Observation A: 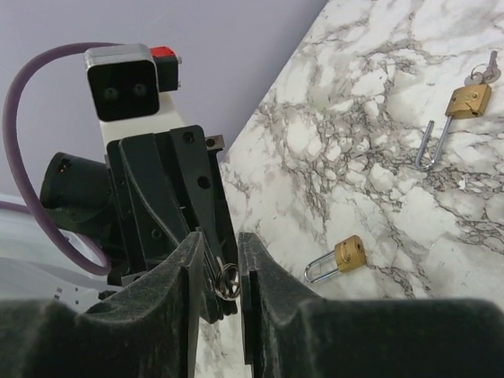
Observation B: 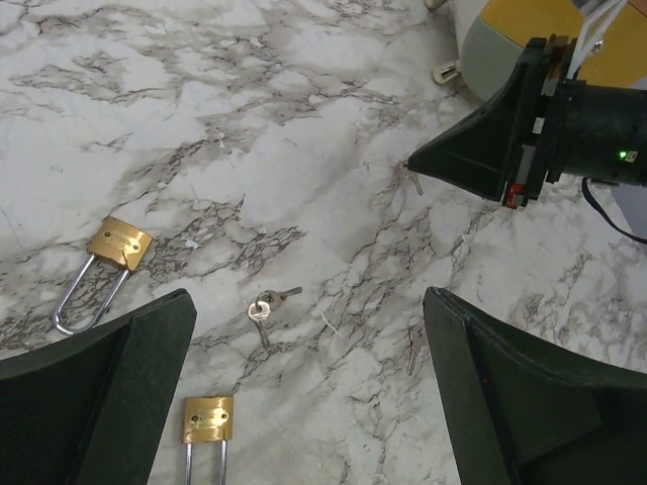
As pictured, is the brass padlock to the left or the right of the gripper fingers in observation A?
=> right
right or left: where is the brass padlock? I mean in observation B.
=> left
